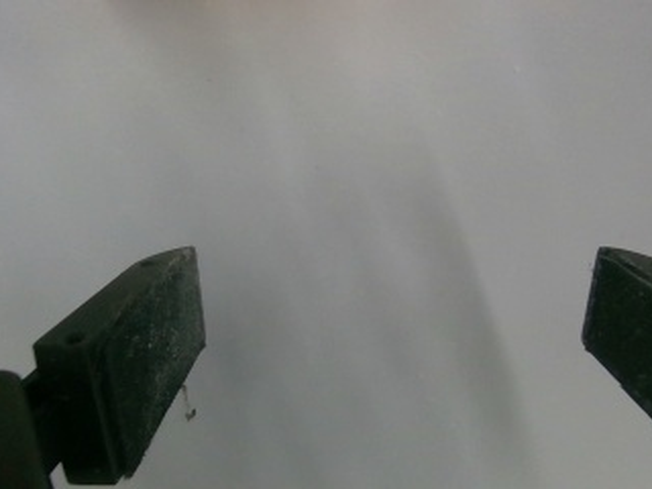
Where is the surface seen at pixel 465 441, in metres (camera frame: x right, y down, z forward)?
(0.050, 0.070, 0.154)

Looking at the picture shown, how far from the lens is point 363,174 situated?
0.471ft

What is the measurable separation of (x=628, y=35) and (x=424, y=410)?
0.464 ft

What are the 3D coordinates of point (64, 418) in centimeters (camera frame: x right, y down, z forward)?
(-3.6, 2.4, 6.4)

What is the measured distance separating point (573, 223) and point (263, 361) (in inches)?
4.53

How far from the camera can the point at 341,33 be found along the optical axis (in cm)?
13.8

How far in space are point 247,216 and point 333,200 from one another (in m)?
0.028

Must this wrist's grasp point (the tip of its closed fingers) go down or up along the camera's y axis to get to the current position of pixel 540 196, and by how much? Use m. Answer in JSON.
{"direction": "up", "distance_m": 0.022}

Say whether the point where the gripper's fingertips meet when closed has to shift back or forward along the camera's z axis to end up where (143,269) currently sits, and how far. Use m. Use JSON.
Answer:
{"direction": "back", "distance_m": 0.026}

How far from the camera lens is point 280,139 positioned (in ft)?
0.469

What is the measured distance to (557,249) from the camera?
14.5 centimetres

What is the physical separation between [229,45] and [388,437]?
141 mm

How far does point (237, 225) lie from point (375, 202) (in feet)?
0.150

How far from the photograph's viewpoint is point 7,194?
0.148 metres

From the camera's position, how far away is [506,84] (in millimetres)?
138

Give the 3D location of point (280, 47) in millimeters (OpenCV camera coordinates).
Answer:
(-14, -61, 139)

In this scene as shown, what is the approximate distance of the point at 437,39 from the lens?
5.39 inches

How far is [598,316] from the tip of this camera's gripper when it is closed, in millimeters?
47

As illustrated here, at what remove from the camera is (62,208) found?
14.8 cm

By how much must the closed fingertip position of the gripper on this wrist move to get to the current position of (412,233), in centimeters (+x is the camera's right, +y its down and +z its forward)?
(1.2, -1.0, 3.4)

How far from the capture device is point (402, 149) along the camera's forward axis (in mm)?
142
